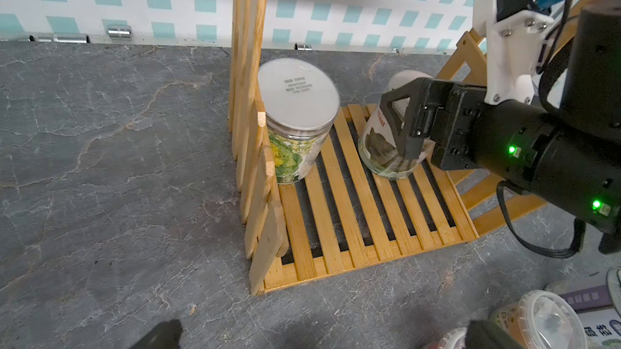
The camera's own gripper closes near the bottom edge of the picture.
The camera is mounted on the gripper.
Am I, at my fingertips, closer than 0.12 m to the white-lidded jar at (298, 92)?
no

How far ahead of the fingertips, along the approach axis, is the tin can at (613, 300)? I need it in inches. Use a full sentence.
The tin can at (613, 300) lies ahead of the gripper tips, along the gripper axis, by 6.6 in.

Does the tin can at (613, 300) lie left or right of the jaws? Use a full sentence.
The side of the gripper that the tin can at (613, 300) is on is the right.

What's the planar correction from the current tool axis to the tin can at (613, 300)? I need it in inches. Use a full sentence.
The gripper should go 12.3 in to the right and 7.0 in down.

